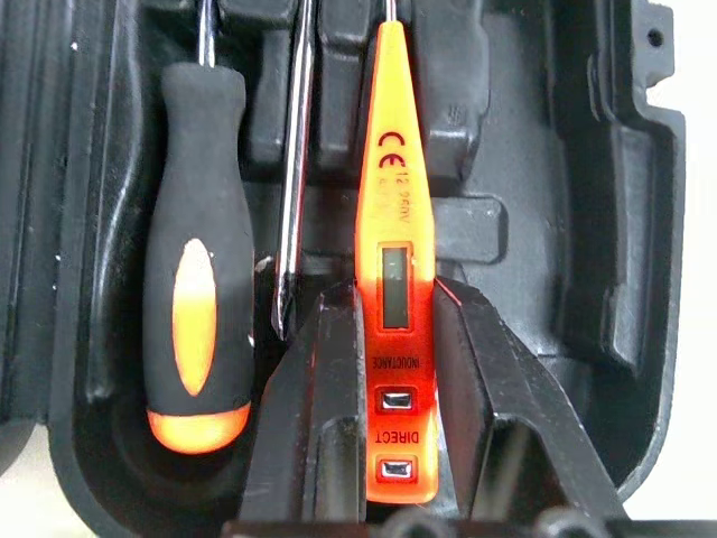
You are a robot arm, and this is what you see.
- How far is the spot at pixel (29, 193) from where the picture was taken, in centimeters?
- 8.1cm
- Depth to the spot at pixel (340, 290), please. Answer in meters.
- 0.089m
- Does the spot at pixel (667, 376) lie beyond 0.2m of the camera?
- no
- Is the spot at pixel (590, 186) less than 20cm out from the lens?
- yes
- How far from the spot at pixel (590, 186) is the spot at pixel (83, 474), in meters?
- 0.135m
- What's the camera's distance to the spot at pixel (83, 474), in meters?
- 0.080m
